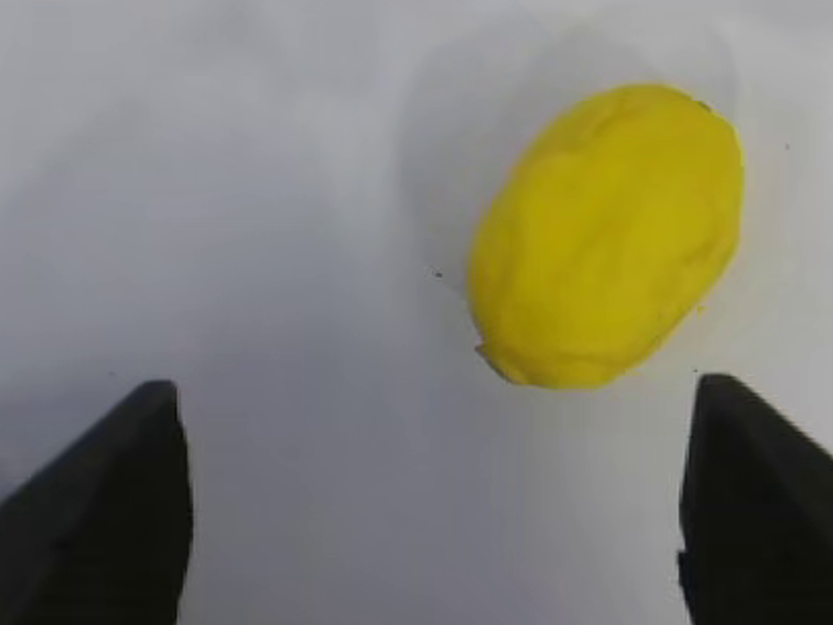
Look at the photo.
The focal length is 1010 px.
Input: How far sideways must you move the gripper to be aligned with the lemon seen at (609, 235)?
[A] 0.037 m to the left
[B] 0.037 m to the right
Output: [B] 0.037 m to the right
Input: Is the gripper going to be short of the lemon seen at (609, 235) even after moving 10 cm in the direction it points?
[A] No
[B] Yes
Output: [A] No
